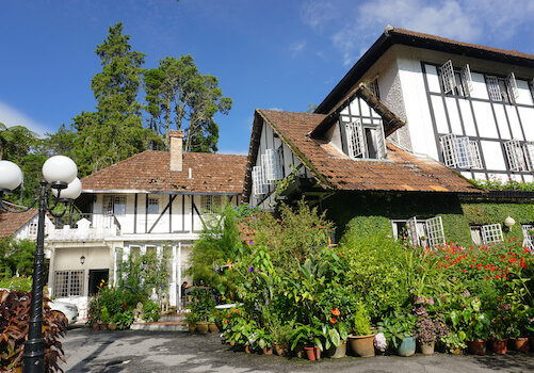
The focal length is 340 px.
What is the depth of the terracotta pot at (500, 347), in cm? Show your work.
Endpoints: (490, 344), (507, 344)
Real size ≈ 28.1 cm
Size in the image = 507 - 490 = 17 px
Depth = focal length · real size / size in the image = 340 · 28.1 / 17 = 562.0 cm
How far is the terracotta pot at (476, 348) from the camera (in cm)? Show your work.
Endpoints: (468, 348), (486, 348)
Real size ≈ 31.1 cm
Size in the image = 486 - 468 = 18 px
Depth = focal length · real size / size in the image = 340 · 31.1 / 18 = 587.4 cm
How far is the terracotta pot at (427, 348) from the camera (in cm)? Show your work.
Endpoints: (419, 345), (435, 345)
Real size ≈ 26.4 cm
Size in the image = 435 - 419 = 16 px
Depth = focal length · real size / size in the image = 340 · 26.4 / 16 = 561.0 cm
